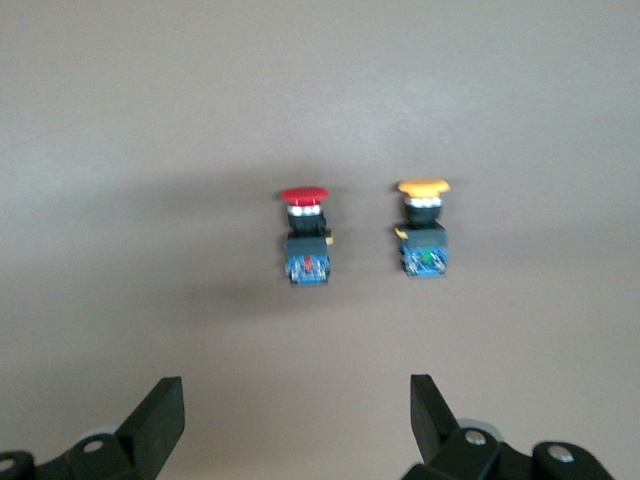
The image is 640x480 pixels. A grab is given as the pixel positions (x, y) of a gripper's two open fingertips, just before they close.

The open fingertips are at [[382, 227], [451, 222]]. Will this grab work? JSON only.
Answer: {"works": true}

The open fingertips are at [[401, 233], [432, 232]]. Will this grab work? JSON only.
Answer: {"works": false, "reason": "too_narrow"}

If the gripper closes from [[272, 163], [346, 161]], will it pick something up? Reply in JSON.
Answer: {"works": false, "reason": "misses"}

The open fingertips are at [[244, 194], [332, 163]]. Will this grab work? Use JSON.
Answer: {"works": false, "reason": "slips"}

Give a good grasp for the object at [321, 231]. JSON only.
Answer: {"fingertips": [[275, 233], [344, 231]]}

